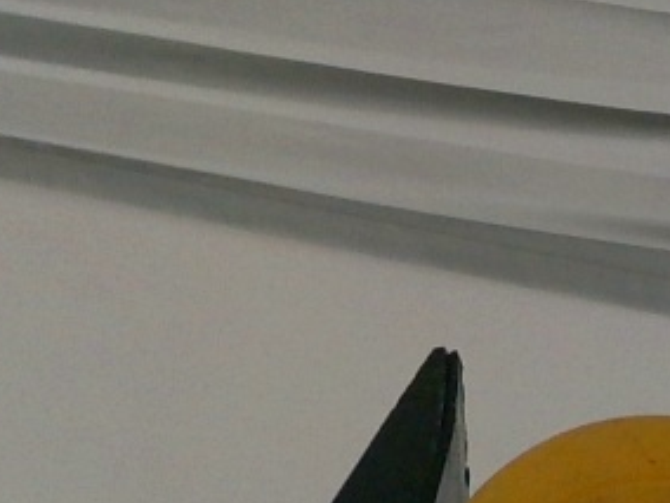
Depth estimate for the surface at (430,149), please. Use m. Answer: 0.733 m
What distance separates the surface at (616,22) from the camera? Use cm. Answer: 51.4 cm
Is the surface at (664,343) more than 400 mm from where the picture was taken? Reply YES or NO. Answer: YES
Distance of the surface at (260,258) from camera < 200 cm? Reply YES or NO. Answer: YES
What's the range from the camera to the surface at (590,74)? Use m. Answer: 0.577 m
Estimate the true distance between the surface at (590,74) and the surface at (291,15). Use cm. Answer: 19.2 cm
